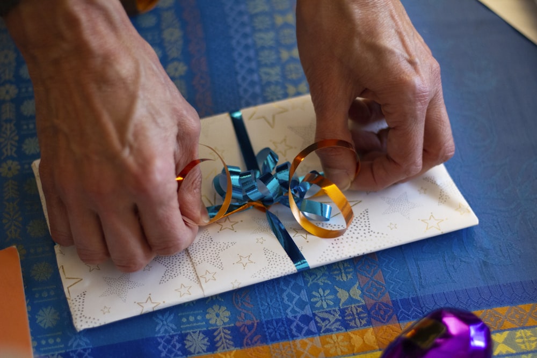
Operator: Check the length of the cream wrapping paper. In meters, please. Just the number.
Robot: 0.252
